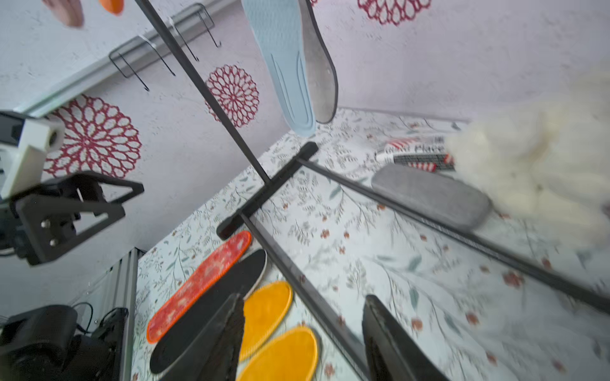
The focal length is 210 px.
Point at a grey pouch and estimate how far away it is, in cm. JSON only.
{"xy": [435, 195], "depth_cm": 29.2}
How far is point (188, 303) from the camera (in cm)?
39.4
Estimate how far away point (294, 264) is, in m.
0.359
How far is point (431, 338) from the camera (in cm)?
22.5
